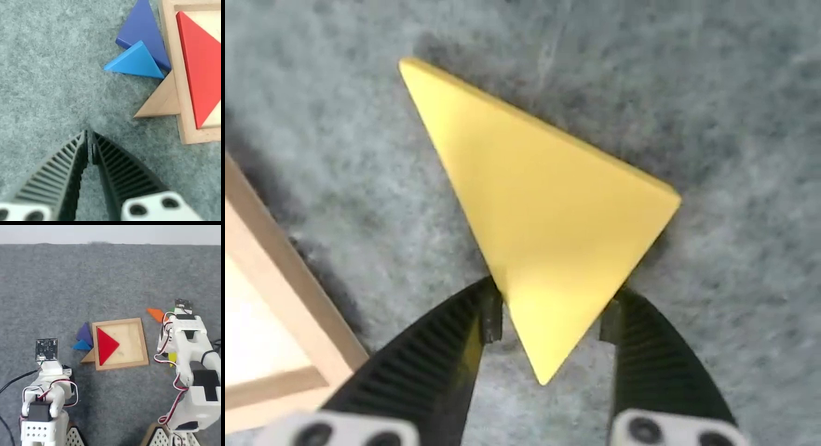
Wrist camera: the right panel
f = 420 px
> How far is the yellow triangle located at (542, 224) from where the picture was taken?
The camera is 3.9 inches from the yellow triangle located at (542, 224).
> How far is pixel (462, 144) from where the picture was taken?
The camera is 3.6 inches from pixel (462, 144).
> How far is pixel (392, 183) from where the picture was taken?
The camera is 4.1 inches from pixel (392, 183).
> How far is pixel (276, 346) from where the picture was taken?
The camera is 5.1 inches from pixel (276, 346).
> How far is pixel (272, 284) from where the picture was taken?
The camera is 4.3 inches from pixel (272, 284).
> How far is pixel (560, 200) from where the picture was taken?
The camera is 3.8 inches from pixel (560, 200).
